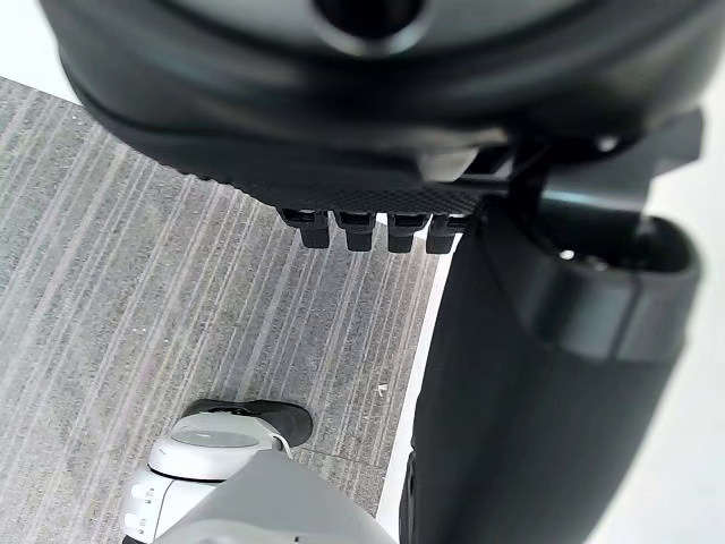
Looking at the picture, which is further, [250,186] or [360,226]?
[360,226]

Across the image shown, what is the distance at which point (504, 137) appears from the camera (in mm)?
51

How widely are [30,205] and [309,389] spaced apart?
537 millimetres

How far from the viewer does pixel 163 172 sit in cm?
59.1

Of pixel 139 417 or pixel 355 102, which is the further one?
pixel 139 417

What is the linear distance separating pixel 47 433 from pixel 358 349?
1.579 ft

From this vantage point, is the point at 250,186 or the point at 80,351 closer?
the point at 250,186

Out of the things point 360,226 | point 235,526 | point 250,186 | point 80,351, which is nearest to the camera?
point 250,186

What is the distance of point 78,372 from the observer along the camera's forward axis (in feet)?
1.69

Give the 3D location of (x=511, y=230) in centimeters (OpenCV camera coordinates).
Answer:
(2.2, -0.9, 5.5)

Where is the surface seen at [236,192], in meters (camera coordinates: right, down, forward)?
(-0.256, -0.176, 0.615)

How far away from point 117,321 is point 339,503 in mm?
524

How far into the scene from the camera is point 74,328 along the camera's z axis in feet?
1.71

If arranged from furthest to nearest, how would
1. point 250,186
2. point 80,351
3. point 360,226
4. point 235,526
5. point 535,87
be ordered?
point 80,351
point 235,526
point 360,226
point 250,186
point 535,87

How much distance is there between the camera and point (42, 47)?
21.15 inches

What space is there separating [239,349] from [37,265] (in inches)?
12.93

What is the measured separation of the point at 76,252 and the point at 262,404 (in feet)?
1.25

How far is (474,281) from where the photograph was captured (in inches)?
2.43

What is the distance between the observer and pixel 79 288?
20.93 inches

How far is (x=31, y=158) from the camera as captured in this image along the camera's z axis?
1.800ft

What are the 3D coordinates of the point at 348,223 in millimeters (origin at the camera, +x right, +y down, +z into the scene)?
(-10, -22, 114)

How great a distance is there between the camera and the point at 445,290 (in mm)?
75

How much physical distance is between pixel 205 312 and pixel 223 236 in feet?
0.44
